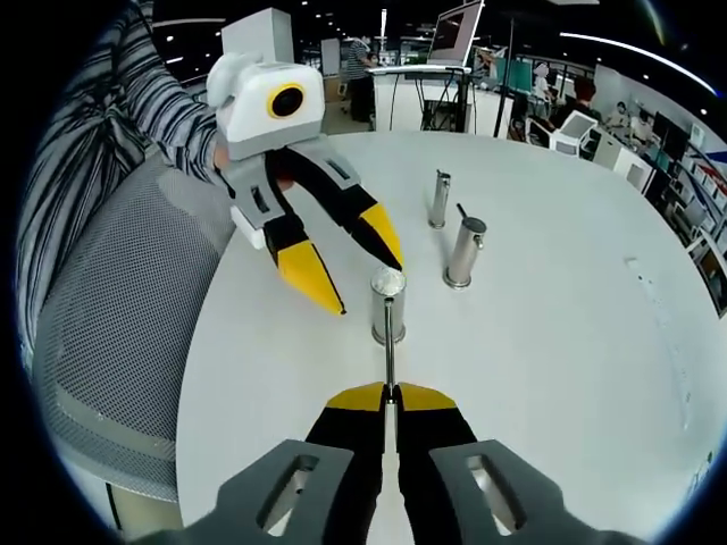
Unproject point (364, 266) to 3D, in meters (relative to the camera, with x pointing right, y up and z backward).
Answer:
(-0.013, 0.011, -0.227)

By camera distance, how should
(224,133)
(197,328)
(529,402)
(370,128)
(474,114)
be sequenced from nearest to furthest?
(224,133)
(529,402)
(197,328)
(474,114)
(370,128)

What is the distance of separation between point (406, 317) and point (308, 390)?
9.5cm

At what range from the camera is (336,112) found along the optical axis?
3498 millimetres

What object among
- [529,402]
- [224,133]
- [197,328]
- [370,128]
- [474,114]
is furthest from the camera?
[370,128]

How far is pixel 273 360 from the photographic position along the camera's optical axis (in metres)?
0.169

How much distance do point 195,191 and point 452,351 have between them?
36.5 cm

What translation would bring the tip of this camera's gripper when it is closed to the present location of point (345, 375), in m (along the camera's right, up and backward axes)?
(-0.027, -0.009, -0.037)

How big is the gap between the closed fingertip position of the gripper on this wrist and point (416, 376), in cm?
4.2

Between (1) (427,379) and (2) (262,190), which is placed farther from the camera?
(1) (427,379)

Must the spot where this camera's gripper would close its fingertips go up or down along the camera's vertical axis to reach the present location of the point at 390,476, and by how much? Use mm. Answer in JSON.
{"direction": "down", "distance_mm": 66}

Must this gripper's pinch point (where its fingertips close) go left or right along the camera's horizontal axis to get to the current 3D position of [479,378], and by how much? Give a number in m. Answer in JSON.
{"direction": "right", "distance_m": 0.071}

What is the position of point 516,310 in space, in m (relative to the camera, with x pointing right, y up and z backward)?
(0.123, -0.029, -0.189)

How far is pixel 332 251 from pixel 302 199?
0.397ft

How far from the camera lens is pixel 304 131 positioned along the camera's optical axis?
150 millimetres

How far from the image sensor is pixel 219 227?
0.282 meters

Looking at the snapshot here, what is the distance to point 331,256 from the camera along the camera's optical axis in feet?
0.777

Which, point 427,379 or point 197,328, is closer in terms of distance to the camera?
point 427,379

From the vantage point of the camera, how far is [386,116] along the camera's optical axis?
1690mm

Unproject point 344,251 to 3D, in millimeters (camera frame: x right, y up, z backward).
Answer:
(-34, 27, -241)

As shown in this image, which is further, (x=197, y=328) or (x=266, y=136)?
(x=197, y=328)

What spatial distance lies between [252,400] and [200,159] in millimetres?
209

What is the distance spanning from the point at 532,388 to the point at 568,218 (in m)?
0.285

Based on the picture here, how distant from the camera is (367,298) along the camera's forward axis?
0.670ft

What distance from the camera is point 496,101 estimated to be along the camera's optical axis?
1332 mm

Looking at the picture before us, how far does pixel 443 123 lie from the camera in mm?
2087

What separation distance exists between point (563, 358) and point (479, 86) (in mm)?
2318
